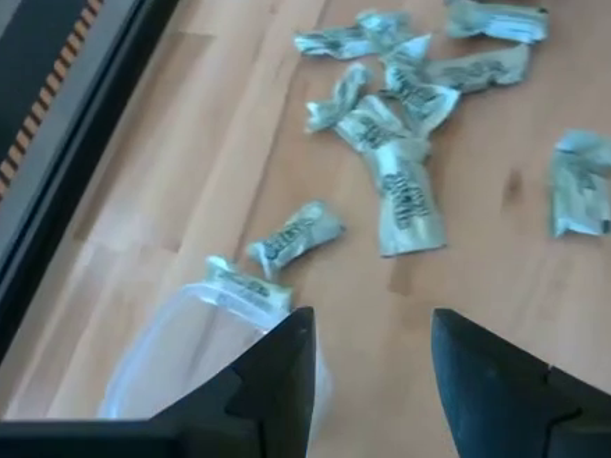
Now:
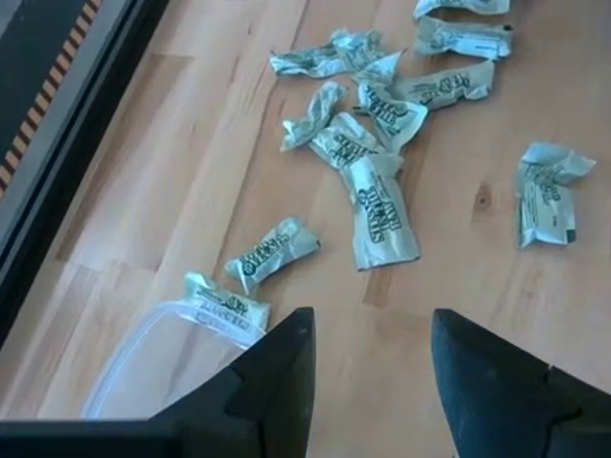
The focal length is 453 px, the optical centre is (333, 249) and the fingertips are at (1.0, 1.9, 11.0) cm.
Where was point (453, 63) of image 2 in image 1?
[485, 46]
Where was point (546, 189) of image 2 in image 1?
[581, 178]
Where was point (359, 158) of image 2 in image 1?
[386, 142]
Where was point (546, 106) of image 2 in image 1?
[582, 93]
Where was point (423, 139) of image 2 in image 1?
[453, 124]
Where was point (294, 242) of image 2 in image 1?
[318, 227]
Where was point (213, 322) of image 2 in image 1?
[235, 305]
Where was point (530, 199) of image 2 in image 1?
[564, 188]
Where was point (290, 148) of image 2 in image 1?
[314, 130]
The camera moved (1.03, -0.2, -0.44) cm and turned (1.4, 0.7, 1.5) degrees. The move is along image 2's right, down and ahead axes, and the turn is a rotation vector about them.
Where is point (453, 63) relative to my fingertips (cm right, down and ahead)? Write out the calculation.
In image 1: (485, 46)
Lens distortion: small, but the shift is too small to rely on once the turn is undone
Estimated depth ≈ 26.6 cm
Right of the camera = (x - centre x) × depth / focal length = (453 - 333) × 26.6 / 453 = 7.0 cm
Down from the camera = (y - centre y) × depth / focal length = (63 - 249) × 26.6 / 453 = -10.9 cm
Offset = (right, down, depth) - fingertips = (7.0, -10.9, 26.6) - (1.0, 1.9, 11.0) = (6.0, -12.8, 15.6) cm
Between the fingers? no
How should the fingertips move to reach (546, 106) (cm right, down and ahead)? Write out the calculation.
In image 1: (582, 93)
Lens distortion: small
Without the rotation = (582, 93) rotated by (-1.4, -0.7, -1.5) degrees = (569, 100)
Shift in x = 569 - 546 = 23 px
Pixels from centre = 569 - 333 = 236 px
Depth = (focal length × move right - pixels from centre × move ahead) / shift = (453 × 1.03 - 236 × (-0.44)) / 23 = (466.59 - (-103.84)) / 23 = 570.43 / 23 = 24.8 cm
Right of the camera = (x - centre x) × depth / focal length = (546 - 333) × 24.8 / 453 = 11.7 cm
Down from the camera = (y - centre y) × depth / focal length = (106 - 249) × 24.8 / 453 = -7.8 cm
Offset = (right, down, depth) - fingertips = (11.7, -7.8, 24.8) - (1.0, 1.9, 11.0) = (10.7, -9.7, 13.8) cm
Between the fingers? no
